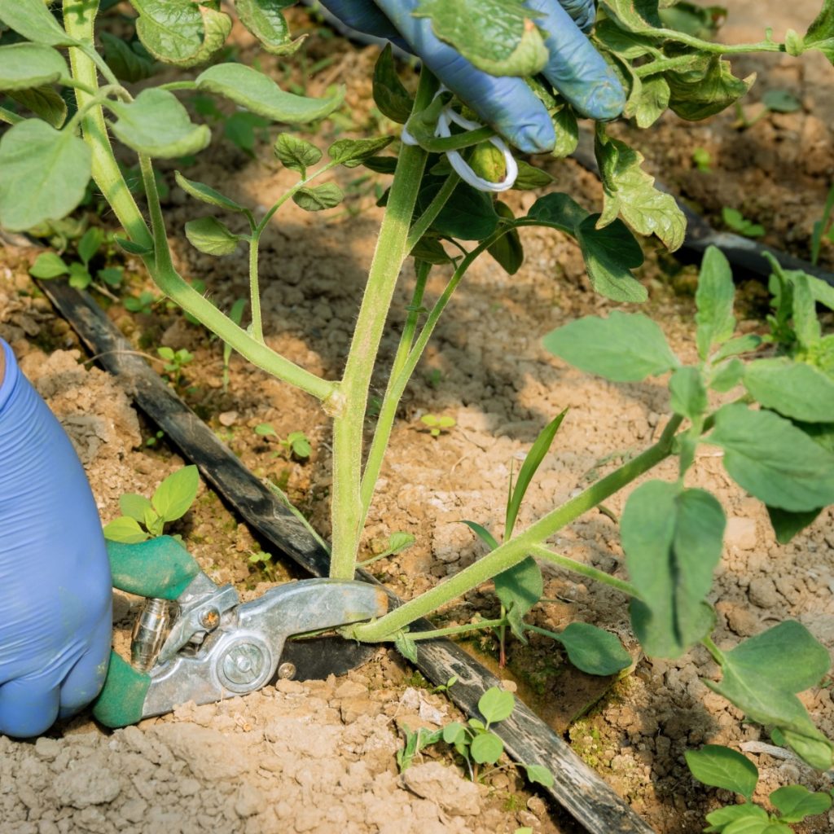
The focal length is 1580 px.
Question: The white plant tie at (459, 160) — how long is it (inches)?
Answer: I'd put the white plant tie at (459, 160) at 2in.

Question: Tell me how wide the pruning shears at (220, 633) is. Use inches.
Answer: 3in wide.

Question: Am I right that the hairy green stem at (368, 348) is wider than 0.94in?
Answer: no

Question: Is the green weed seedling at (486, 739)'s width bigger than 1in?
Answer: yes

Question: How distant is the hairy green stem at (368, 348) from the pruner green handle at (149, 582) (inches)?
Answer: About 5in.

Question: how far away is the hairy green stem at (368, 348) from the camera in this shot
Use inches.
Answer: Its depth is about 26in.

